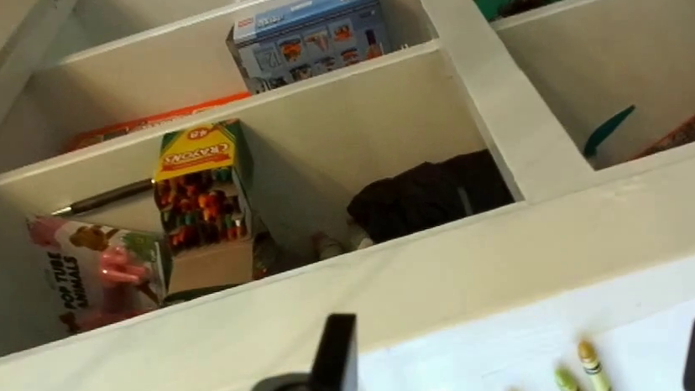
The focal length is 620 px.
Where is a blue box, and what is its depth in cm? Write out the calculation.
Location: (315, 46)
Edges: (235, 59), (382, 14)
Size in pixels = √((382 − 235)² + (59 − 14)²) = 154 px
True size ≈ 19.7 cm
Depth = focal length × true size / size in pixels = 620 × 19.7 / 154 = 79.3 cm
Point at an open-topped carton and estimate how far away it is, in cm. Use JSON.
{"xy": [199, 150], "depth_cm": 56.8}
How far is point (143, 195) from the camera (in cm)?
63.5
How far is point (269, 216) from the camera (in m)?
0.69
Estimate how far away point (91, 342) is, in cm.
32.9
